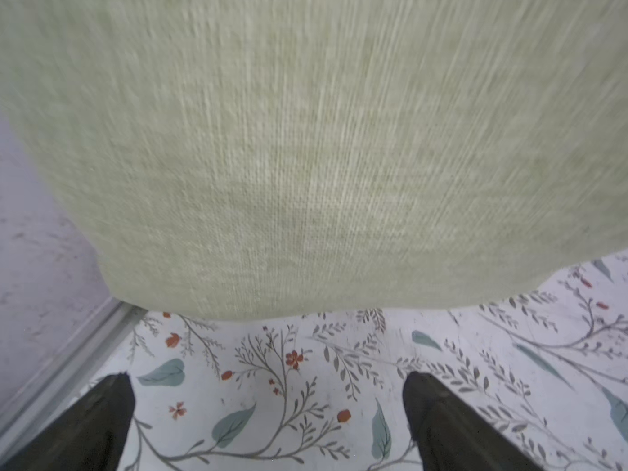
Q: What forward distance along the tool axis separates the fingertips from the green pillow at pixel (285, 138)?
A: The remaining forward travel before the fingers are even with the green pillow at pixel (285, 138) is 3.6 centimeters.
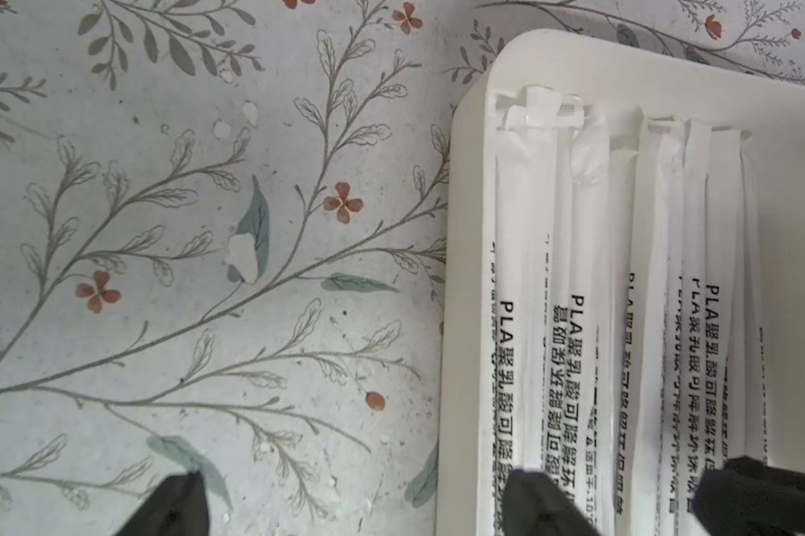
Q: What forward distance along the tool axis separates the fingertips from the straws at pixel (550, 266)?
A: The remaining forward travel before the fingers are even with the straws at pixel (550, 266) is 11.1 centimeters.
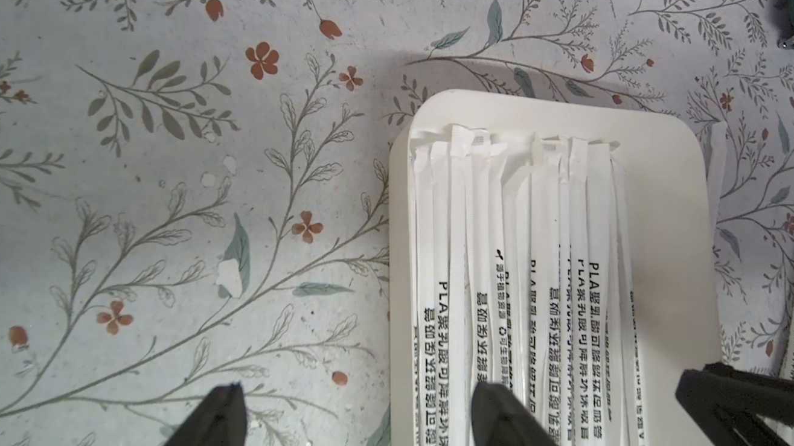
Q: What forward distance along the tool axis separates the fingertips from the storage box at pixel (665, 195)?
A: The remaining forward travel before the fingers are even with the storage box at pixel (665, 195) is 14.9 centimeters.
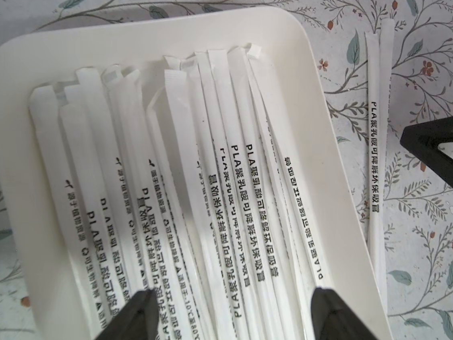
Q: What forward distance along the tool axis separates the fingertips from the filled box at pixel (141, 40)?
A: The remaining forward travel before the fingers are even with the filled box at pixel (141, 40) is 11.1 centimeters.
